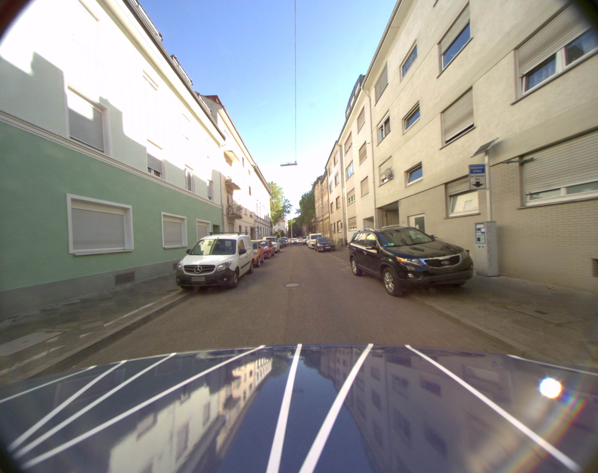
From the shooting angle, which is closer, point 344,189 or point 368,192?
point 368,192

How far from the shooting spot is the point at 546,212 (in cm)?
490

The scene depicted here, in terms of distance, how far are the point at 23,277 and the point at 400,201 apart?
14.0 meters

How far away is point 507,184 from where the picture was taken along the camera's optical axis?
583 cm

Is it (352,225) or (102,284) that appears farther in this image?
(352,225)

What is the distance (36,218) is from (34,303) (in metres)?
1.96

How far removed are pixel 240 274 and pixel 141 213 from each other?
4.84 m

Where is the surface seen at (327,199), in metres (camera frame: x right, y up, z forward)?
(4.94, 7.08, 37.94)

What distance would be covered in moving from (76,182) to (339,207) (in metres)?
25.1

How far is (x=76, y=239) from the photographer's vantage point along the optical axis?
599cm

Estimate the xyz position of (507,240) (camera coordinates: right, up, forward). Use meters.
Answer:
(5.84, -0.04, 5.92)

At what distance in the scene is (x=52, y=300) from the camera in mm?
5160

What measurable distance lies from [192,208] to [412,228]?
12374 mm

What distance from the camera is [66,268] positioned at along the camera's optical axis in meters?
5.56

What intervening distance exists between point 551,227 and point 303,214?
5931 centimetres

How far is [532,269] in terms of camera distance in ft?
17.7

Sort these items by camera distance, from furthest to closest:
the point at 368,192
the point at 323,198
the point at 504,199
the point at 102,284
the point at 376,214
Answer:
the point at 323,198
the point at 368,192
the point at 376,214
the point at 102,284
the point at 504,199

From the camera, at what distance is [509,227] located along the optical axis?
5817mm

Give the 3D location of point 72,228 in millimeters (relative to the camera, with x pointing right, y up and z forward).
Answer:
(-6425, 290, 5924)

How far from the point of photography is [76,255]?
6024 millimetres

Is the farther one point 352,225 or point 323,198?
point 323,198

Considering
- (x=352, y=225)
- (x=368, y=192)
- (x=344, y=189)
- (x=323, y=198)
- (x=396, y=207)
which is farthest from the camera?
(x=323, y=198)

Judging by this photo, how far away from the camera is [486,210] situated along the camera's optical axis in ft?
21.2
